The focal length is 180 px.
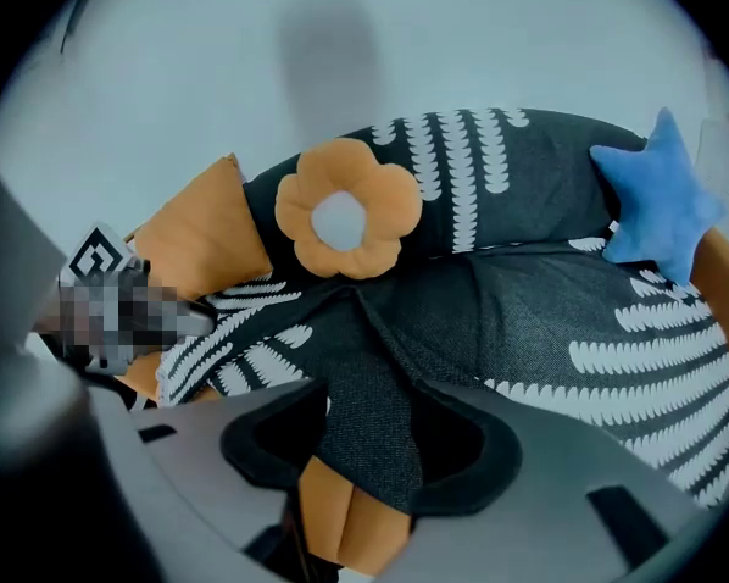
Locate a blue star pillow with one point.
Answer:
[658, 206]

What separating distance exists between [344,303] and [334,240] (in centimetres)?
13.7

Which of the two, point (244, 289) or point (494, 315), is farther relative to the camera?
point (244, 289)

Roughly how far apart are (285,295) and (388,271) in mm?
255

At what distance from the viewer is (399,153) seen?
0.297 m

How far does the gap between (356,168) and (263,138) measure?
0.338 m

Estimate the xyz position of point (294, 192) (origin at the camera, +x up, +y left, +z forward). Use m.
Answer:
(0.192, 0.137, 0.320)

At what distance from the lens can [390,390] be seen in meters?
0.196

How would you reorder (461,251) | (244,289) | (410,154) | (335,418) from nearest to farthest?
(335,418), (410,154), (461,251), (244,289)

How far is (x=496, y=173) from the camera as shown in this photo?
25.8 cm

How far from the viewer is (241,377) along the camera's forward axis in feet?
0.881

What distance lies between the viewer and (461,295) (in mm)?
278

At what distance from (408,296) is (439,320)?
0.242 feet

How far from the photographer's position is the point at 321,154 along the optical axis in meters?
0.273

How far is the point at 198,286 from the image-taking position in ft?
1.306

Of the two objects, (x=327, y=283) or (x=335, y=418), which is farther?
(x=327, y=283)

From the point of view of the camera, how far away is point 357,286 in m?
0.387

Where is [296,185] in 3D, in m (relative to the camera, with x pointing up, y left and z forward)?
(0.201, 0.130, 0.313)
